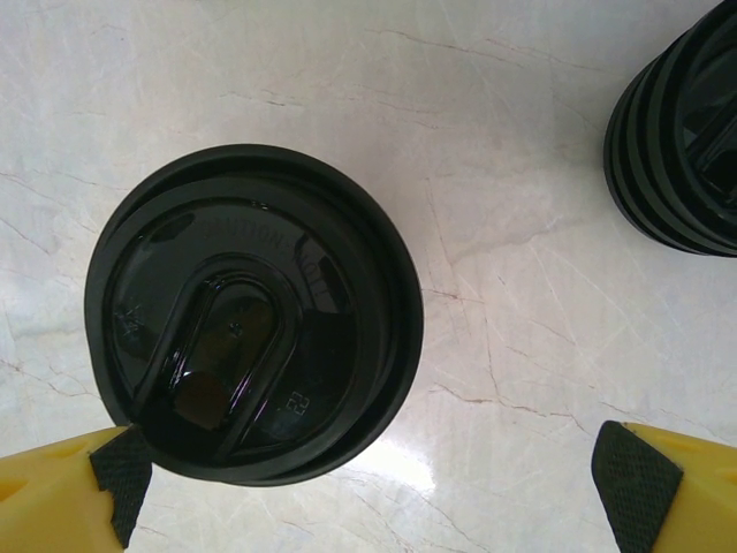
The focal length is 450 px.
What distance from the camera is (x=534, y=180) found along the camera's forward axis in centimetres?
21.0

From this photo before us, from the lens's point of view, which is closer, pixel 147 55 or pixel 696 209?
pixel 696 209

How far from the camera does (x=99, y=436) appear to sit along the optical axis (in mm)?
83

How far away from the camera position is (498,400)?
22.4 cm

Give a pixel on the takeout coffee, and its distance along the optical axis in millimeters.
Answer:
(253,311), 103 millimeters

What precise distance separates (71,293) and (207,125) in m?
0.114

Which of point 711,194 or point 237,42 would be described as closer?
point 711,194

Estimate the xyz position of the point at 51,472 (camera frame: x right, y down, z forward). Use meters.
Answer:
(-0.048, 0.030, 0.069)

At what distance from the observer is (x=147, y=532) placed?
9.80 inches

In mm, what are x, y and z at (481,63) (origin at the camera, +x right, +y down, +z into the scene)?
(54, -98, 206)

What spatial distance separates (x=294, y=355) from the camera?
103 millimetres

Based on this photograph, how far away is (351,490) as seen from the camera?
23.6cm

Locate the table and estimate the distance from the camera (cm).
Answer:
(518,300), 21.7 cm

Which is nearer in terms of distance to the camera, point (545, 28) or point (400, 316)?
point (400, 316)

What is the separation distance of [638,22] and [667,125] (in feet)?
0.270

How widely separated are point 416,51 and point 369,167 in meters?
0.057

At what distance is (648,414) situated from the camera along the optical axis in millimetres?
219

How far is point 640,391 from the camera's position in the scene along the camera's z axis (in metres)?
0.218

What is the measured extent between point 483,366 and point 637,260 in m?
0.088
